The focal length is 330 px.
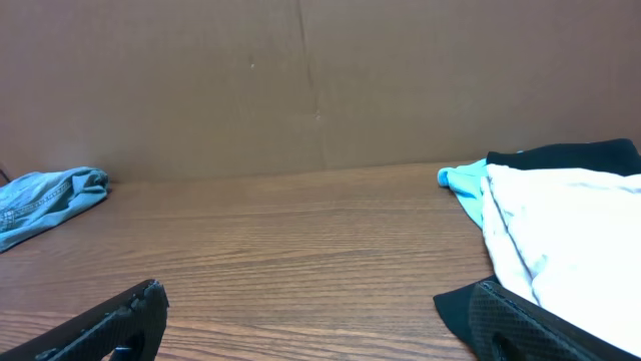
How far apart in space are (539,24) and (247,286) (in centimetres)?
55.0

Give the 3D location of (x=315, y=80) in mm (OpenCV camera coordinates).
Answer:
(-3, -172, 569)

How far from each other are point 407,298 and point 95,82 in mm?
694

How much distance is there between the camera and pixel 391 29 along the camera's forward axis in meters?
0.509

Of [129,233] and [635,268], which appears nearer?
[635,268]

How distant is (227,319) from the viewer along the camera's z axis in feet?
1.113

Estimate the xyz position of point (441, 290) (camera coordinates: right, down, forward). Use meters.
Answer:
(0.127, 0.114, 0.332)

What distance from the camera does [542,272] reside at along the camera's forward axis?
0.912 feet

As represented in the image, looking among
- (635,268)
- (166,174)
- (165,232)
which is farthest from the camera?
(166,174)

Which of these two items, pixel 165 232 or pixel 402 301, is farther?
pixel 165 232

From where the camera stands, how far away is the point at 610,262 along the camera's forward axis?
0.864 feet

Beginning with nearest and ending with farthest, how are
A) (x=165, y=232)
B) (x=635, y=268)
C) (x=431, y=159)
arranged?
(x=635, y=268), (x=165, y=232), (x=431, y=159)

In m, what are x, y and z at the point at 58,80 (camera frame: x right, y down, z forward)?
(-0.527, -0.200, 0.655)

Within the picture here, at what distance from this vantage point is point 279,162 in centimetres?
66.6

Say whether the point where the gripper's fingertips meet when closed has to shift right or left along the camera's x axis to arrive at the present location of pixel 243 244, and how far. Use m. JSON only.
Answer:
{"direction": "left", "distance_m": 0.105}

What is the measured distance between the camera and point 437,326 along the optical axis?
0.963 ft

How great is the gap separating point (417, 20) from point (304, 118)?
9.71 inches

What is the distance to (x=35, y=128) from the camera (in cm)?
73.0

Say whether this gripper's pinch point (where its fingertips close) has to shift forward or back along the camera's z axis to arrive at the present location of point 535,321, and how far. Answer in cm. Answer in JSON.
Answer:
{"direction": "back", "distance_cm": 2.7}

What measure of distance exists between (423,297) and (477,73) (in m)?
0.381

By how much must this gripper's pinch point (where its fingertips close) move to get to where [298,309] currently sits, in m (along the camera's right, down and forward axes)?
(-0.019, 0.100, 0.242)

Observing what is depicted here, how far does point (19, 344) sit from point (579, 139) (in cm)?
83.7

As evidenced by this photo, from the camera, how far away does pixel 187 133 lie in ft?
2.185

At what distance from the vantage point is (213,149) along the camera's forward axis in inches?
26.59

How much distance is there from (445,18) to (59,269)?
688mm

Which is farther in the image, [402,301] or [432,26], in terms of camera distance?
[432,26]

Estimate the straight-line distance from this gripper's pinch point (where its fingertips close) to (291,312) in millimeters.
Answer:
263
